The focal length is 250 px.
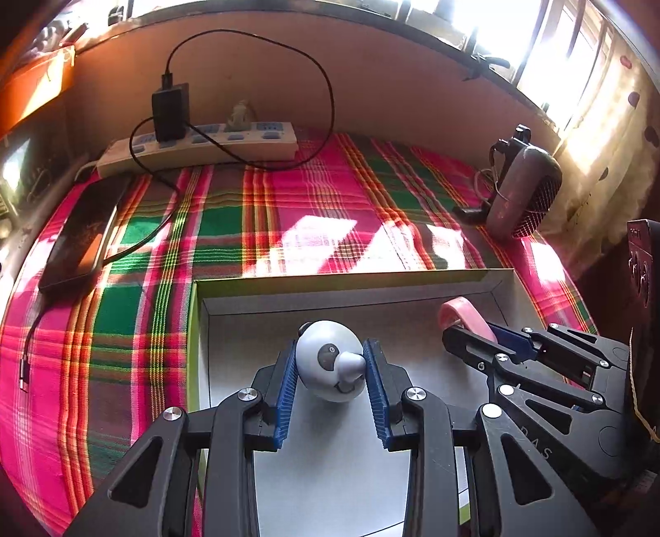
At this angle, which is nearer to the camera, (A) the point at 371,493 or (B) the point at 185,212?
(A) the point at 371,493

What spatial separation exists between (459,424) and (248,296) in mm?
115

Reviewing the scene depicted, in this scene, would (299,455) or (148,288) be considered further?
(148,288)

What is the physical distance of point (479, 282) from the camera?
0.593 ft

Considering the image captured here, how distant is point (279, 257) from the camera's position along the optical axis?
0.590ft

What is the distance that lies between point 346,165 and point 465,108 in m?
0.291

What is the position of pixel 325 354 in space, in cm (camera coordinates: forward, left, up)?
(10.7, 0.2, -3.2)

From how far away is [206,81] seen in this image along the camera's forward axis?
0.247 meters

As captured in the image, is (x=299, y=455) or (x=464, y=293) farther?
(x=464, y=293)

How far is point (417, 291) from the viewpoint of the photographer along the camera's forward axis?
16.7 centimetres

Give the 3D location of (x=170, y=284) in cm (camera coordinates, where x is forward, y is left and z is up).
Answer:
(14.7, 10.7, -0.3)

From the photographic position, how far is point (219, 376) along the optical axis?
0.395 feet

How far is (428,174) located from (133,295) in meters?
0.385

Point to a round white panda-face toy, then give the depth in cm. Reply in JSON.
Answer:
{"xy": [328, 357], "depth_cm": 10.7}

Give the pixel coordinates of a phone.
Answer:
(83, 236)

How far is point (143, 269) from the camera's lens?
0.489 feet

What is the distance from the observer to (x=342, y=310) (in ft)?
0.528

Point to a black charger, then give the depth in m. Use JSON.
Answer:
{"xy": [169, 114], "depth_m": 0.195}

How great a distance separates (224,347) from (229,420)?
0.239ft

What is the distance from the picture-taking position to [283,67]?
0.863ft
